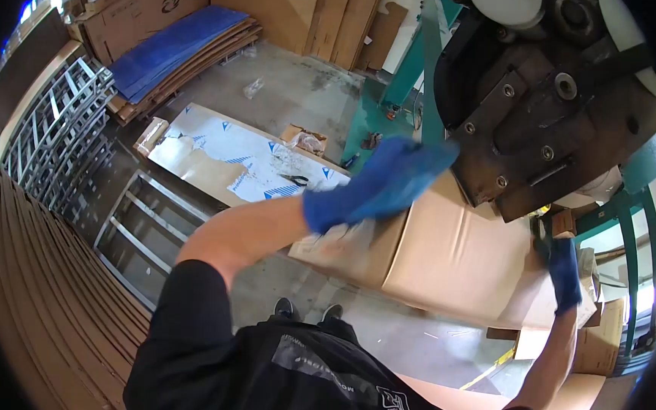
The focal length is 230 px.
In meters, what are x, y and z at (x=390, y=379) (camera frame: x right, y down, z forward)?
(0.093, 0.261, 0.267)

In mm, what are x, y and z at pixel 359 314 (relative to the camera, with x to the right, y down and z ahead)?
(187, 644, 1259)

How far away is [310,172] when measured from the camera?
4.219ft

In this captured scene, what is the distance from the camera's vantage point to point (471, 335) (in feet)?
4.446

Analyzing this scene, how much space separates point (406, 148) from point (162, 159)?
1470mm

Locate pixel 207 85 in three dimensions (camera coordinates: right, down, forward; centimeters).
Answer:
(-103.2, -102.5, 161.6)

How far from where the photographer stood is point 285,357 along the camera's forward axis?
209mm

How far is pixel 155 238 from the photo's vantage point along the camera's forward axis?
106.6cm

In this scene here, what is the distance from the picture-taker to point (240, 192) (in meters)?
1.186

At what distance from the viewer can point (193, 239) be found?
0.247 metres

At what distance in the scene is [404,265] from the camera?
20.0cm

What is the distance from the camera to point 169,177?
126.9 centimetres

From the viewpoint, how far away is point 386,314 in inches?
50.71
